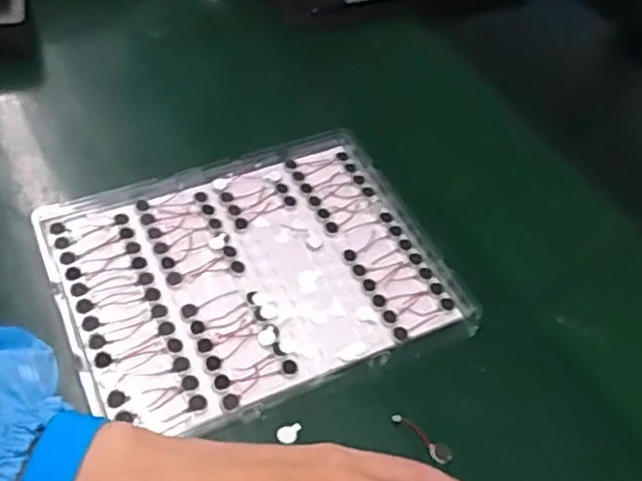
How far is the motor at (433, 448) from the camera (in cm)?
34.5
